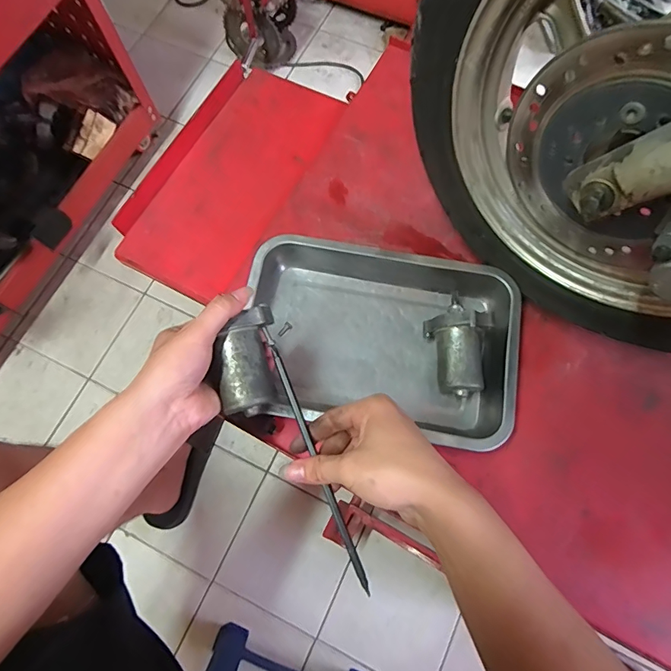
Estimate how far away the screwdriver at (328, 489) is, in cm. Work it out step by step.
Edges: (263, 328), (368, 596)
True size parallel to the image plane: about 24.1 cm
Size in pixels = sqrt((368 - 263)^2 + (596 - 328)^2) = 288 px
Focal length: about 440 px
Distance from the camera = focal length * true size / size in pixels = 440 * 24.1 / 288 = 36.8 cm
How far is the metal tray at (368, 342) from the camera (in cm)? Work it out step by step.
Edges: (253, 302), (519, 346)
True size parallel to the image plane: about 31.2 cm
Size in pixels = sqrt((519 - 253)^2 + (346 - 302)^2) = 270 px
Distance from the camera = focal length * true size / size in pixels = 440 * 31.2 / 270 = 50.8 cm
